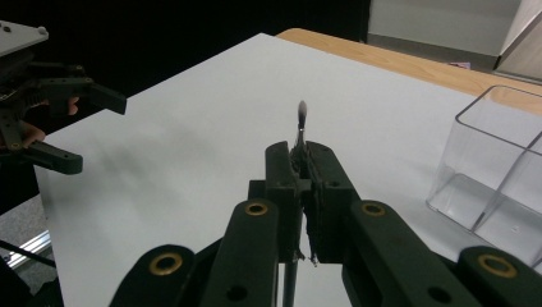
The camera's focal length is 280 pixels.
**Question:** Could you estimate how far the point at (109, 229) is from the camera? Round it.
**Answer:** 0.31 meters or so.

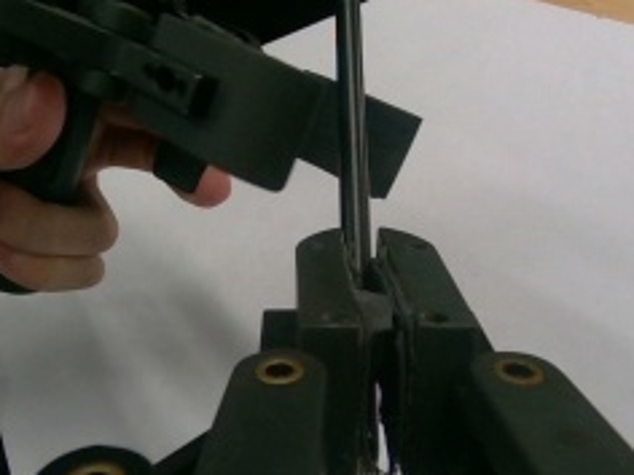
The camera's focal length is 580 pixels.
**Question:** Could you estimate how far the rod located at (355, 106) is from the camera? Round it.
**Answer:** 0.12 meters or so.

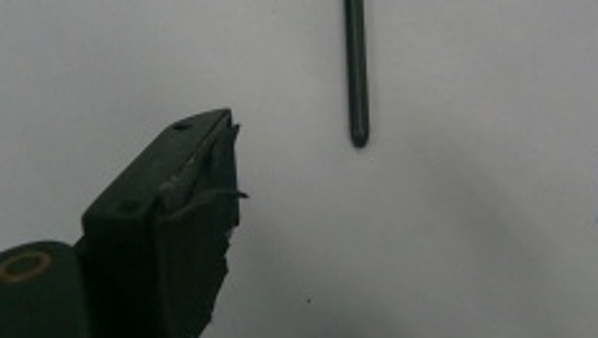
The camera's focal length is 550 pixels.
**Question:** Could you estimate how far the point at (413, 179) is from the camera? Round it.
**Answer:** 0.16 meters or so.

